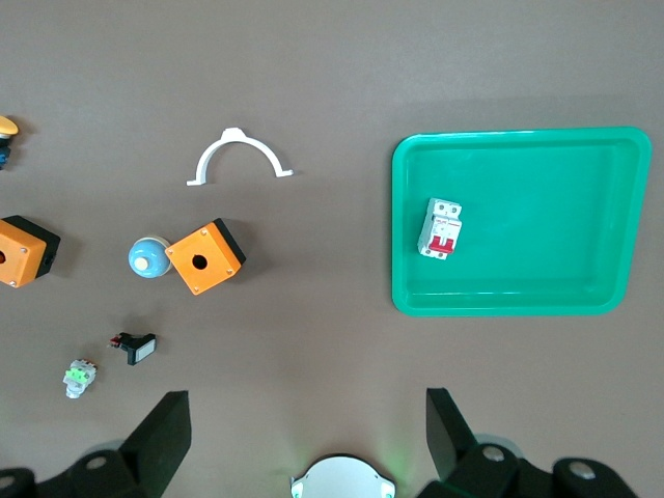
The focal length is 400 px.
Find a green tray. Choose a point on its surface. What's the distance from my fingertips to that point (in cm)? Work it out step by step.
Where the fingertips would meet: pixel (307, 396), depth: about 16.4 cm
Green tray: pixel (550, 199), depth: about 56.6 cm
Ahead = object depth - fingertip depth = 56.6 - 16.4 = 40.2 cm
Right of the fingertips: about 31.7 cm
Down from the fingertips: about -13.2 cm
Total distance = sqrt(ahead^2 + right^2 + down^2) = sqrt(40.2^2 + 31.7^2 + (-13.2)^2) = 52.9 cm
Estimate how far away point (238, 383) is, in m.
0.690
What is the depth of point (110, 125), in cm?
57.2
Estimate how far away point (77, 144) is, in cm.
58.4
